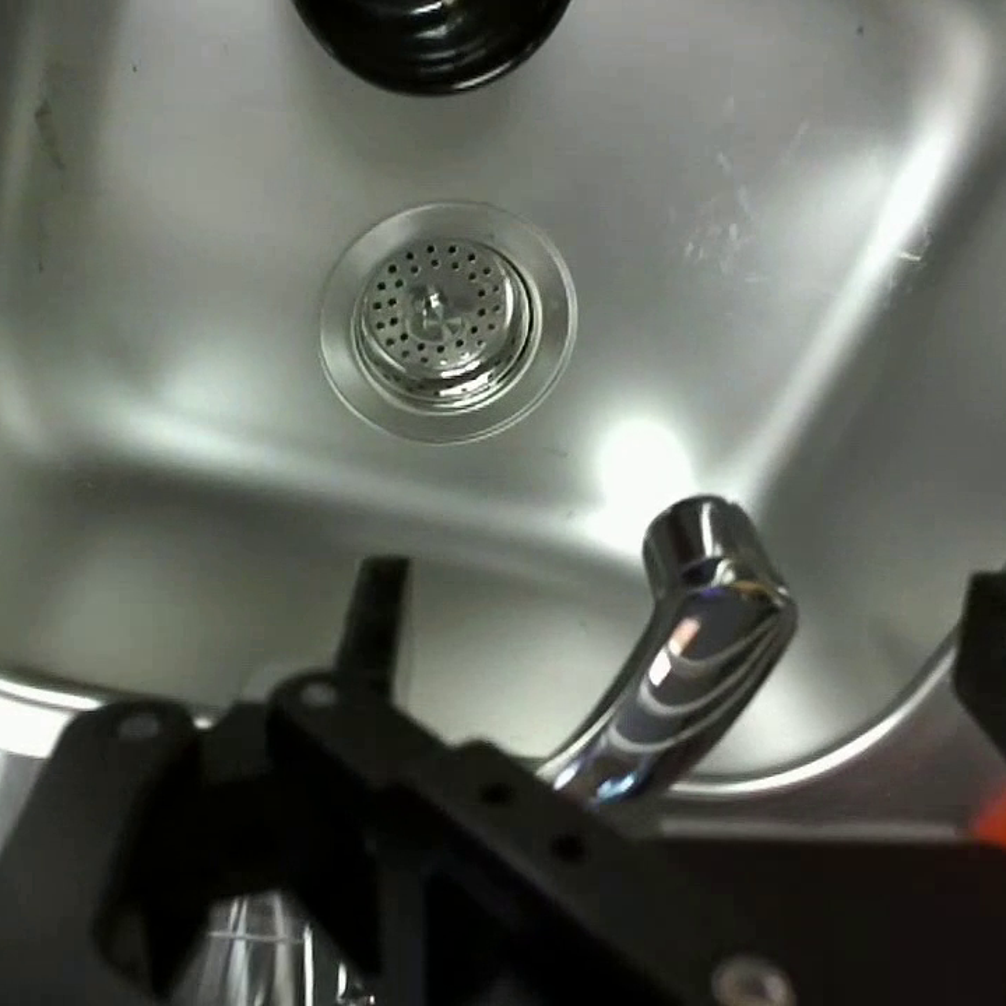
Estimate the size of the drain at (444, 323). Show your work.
Actual span ≈ 12.1 cm
Endpoints: (320, 323), (573, 323)
Span in pixels = 573 - 320 = 253 px
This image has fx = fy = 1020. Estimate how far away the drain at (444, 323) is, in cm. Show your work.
Distance from the camera = focal length × actual span / span in pixels = 1020 × 12.1 / 253 = 48.8 cm
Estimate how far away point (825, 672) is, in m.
0.522
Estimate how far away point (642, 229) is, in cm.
47.9
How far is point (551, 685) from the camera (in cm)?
54.1
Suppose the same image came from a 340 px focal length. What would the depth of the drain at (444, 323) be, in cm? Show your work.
Distance from the camera = focal length × actual span / span in pixels = 340 × 12.1 / 253 = 16.3 cm
